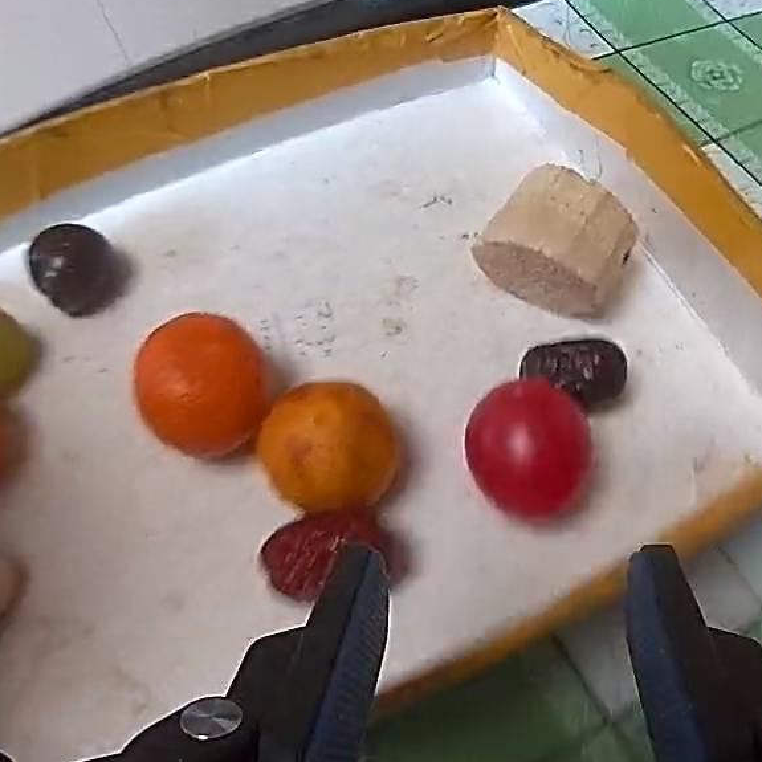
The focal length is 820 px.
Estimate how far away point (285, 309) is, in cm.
22.5
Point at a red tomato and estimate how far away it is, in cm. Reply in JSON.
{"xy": [528, 447], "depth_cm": 17.8}
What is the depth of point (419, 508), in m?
0.194
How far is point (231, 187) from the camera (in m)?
0.251
